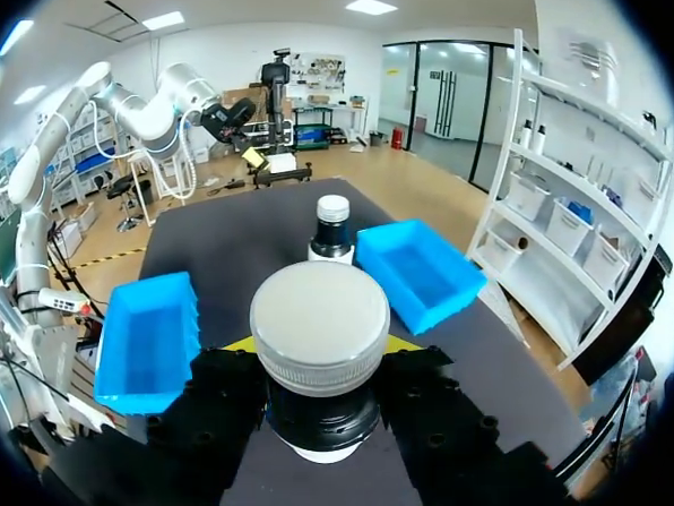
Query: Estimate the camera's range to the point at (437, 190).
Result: about 2.828 m
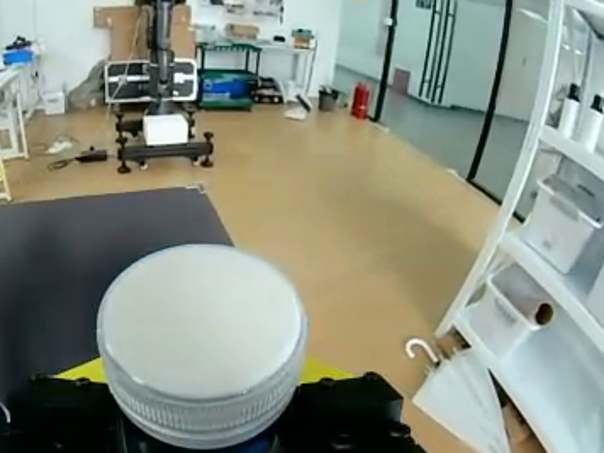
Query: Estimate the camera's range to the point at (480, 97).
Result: about 2.920 m
